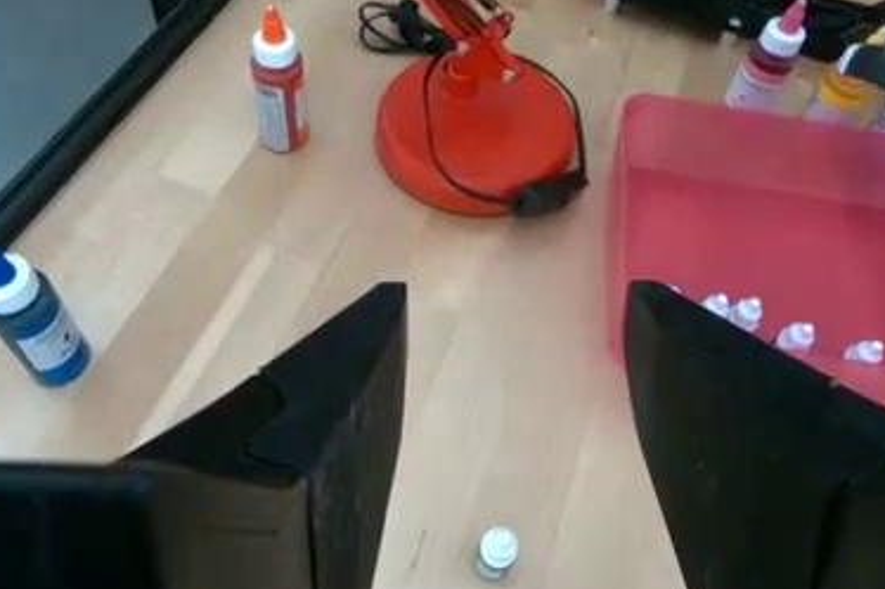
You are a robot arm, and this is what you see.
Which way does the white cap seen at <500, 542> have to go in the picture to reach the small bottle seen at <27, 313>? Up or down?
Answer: Up.
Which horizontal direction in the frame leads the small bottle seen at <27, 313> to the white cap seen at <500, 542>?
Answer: Right.
